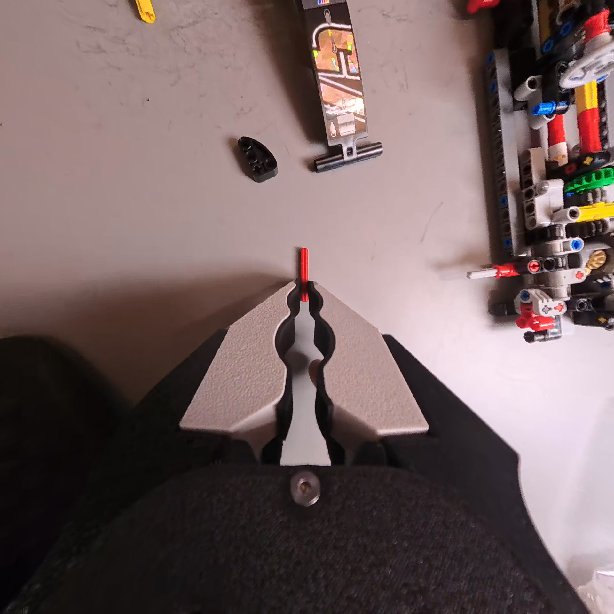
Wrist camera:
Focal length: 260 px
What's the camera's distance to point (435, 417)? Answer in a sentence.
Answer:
In this image, the depth of point (435, 417) is roughly 6.7 cm.
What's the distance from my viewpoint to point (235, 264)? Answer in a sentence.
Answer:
The range from the camera to point (235, 264) is 15.3 cm.
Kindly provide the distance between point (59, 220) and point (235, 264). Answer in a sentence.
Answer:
The vector from point (59, 220) to point (235, 264) has a length of 10.1 cm.
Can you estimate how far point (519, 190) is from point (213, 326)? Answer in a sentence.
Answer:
The segment joining point (213, 326) and point (519, 190) has a length of 19.5 cm.
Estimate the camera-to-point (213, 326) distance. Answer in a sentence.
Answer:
The camera sees point (213, 326) at a depth of 15.4 cm.
